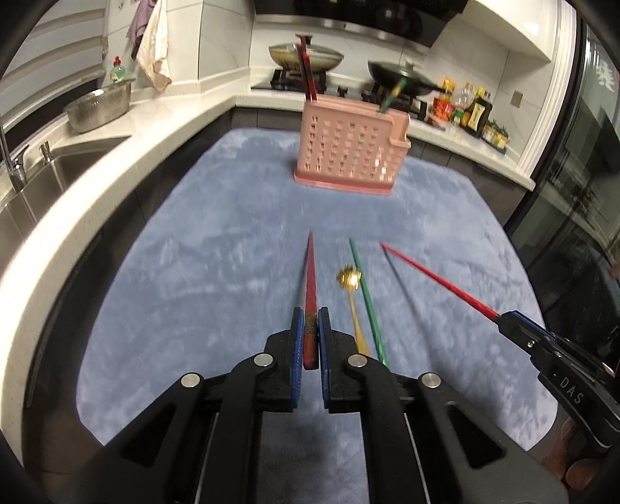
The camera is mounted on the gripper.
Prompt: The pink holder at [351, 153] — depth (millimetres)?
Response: 355 mm

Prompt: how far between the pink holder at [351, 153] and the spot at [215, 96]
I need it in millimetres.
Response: 544 mm

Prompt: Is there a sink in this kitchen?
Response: Yes, on the left.

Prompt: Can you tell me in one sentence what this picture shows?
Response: A black two-fingered gripper reaches over a blue-grey surface with stick-like utensils and a pink perforated holder on it, in a kitchen with a sink, a stove and pans behind.

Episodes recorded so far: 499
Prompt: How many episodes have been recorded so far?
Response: So far, 499 episodes have been recorded.

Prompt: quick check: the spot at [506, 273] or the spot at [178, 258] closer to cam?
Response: the spot at [178, 258]

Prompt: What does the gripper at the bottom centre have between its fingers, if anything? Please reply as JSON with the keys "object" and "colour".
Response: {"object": "chopstick-like stick", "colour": "red"}

